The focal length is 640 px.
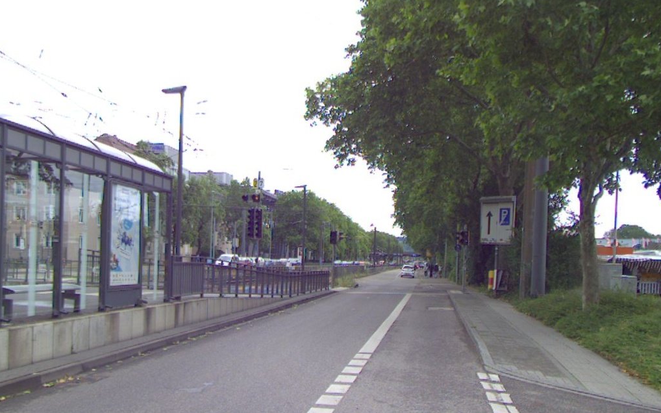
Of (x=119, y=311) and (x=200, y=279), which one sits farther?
(x=200, y=279)

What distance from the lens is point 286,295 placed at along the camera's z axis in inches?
901

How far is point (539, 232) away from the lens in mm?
23222

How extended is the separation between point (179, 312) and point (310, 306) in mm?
7330

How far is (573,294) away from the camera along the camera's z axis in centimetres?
1686

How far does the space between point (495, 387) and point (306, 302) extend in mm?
14391

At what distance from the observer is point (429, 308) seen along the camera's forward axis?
19.9 meters

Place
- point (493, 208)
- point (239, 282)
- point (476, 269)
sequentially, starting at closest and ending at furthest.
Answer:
point (239, 282), point (493, 208), point (476, 269)

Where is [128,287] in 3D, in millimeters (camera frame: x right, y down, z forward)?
(-3754, 1426, 11403)

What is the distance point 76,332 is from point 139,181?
3.40 metres

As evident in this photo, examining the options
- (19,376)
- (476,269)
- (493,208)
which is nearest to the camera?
(19,376)

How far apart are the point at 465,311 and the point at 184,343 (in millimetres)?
9144

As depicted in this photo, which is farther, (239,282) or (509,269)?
(509,269)

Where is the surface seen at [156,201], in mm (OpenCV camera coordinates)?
(-8864, -232, 31688)

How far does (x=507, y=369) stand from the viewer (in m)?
9.05

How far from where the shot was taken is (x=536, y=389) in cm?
782

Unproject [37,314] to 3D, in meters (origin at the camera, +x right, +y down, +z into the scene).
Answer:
(-4.23, 1.48, 8.70)

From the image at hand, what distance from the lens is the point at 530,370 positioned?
920 centimetres

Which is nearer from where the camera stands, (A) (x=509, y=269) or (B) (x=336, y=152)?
(A) (x=509, y=269)

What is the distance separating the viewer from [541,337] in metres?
12.4

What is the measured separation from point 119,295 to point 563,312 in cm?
994

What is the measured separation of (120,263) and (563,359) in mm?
7506

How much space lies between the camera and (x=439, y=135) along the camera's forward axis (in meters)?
37.6
